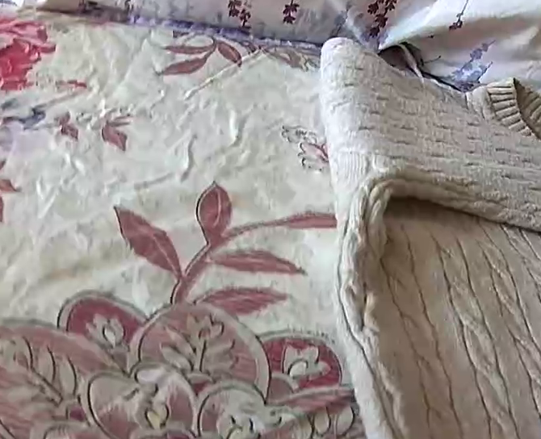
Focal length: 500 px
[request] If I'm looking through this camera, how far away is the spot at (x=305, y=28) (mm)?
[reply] 350
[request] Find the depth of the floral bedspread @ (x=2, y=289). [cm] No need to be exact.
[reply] 15
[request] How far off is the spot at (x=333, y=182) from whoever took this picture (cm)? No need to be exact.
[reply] 22
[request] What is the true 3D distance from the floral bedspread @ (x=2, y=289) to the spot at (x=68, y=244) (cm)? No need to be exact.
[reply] 3
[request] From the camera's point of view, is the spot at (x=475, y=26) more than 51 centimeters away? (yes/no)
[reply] no
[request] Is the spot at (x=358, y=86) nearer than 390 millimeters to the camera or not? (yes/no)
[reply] yes
